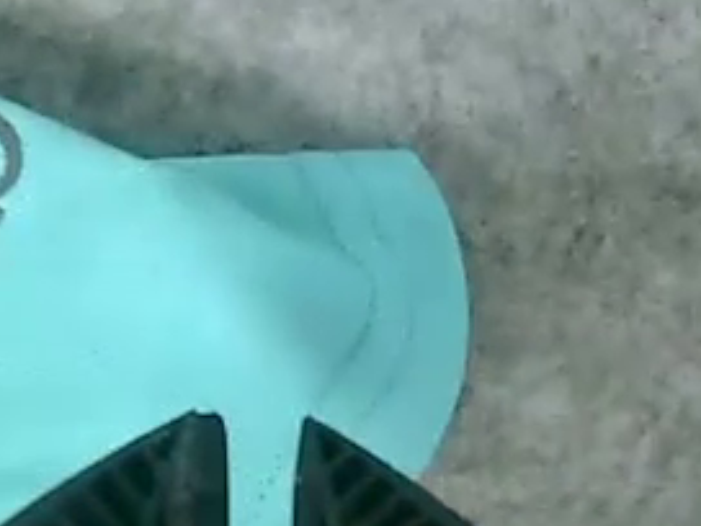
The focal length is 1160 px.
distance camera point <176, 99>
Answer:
It's about 15.8 centimetres away.
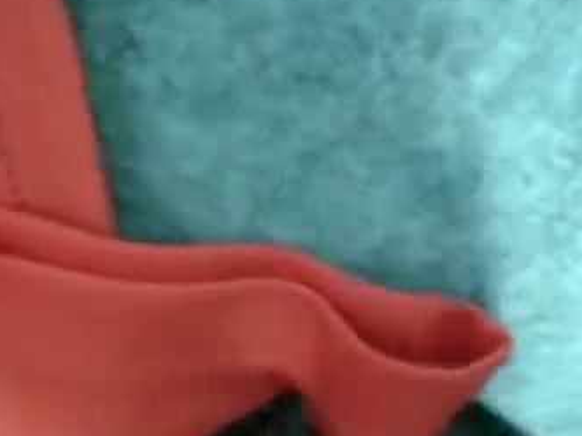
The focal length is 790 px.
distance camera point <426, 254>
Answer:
It's about 11.0 centimetres away.
